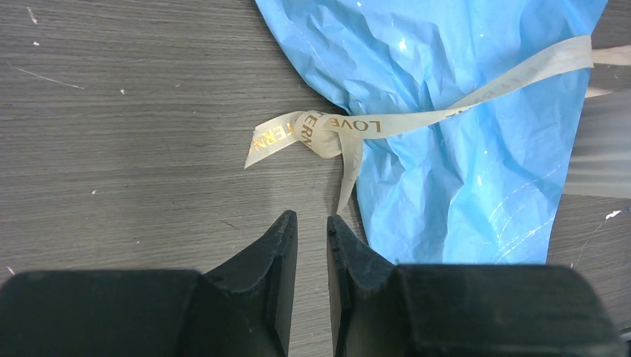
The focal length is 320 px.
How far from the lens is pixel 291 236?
0.377ft

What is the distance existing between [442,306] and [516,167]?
0.880ft

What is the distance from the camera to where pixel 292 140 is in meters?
0.261

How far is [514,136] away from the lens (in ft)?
0.818

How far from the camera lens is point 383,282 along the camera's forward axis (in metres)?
0.041

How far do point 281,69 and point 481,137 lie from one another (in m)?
0.165

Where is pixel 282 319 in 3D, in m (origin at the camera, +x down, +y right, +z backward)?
(0.039, -0.009, -0.091)

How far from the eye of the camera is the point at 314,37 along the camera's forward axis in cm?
22.9

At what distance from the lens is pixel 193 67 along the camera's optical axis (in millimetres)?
236

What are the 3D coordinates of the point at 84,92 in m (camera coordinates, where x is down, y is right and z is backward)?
(-0.060, -0.156, -0.215)

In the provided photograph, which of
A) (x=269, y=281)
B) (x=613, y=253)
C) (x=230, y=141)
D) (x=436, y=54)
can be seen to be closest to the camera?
(x=269, y=281)

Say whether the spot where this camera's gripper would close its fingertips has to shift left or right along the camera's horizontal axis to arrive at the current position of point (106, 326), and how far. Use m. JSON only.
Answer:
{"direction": "left", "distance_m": 0.017}

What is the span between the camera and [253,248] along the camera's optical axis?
98mm

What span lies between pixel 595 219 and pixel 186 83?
472 mm

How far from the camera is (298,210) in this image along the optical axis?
26.6 centimetres

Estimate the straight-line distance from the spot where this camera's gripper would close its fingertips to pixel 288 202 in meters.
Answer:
0.116

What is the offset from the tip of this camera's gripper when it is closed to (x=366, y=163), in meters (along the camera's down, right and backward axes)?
(-0.032, 0.043, -0.106)

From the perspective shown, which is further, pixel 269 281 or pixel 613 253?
pixel 613 253

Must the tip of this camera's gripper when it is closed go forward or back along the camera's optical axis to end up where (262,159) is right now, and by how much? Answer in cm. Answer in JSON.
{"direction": "forward", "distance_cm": 10.5}

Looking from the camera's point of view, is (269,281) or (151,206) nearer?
(269,281)

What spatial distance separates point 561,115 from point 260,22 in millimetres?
240

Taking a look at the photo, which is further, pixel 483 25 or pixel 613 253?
pixel 613 253

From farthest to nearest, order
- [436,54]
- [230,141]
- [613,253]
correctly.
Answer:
[613,253]
[230,141]
[436,54]

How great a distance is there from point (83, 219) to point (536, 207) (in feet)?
1.109

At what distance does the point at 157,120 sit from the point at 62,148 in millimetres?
62

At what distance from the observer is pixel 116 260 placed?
226 mm

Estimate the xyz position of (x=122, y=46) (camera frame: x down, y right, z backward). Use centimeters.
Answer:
(-9.3, -13.4, -22.1)
